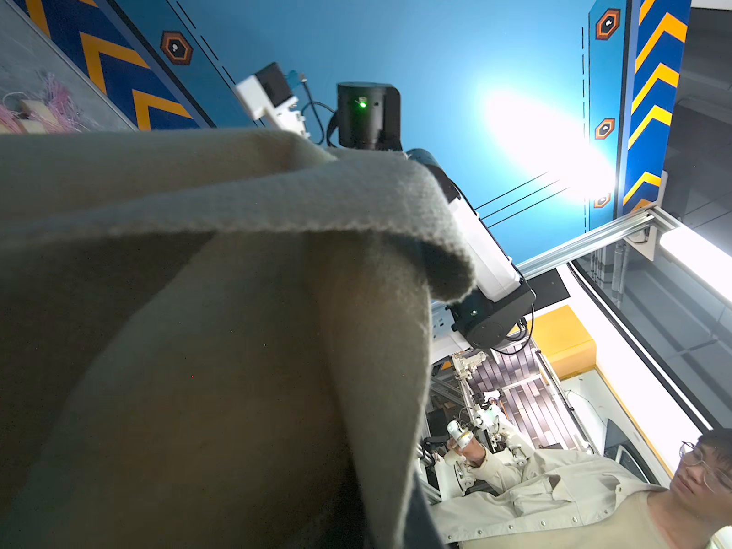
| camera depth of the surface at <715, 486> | 63.5 cm. |
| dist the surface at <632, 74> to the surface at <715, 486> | 84.4 cm. |
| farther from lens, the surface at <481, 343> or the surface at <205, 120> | The surface at <205, 120>. |
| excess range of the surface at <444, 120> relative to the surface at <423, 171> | 53.2 cm. |
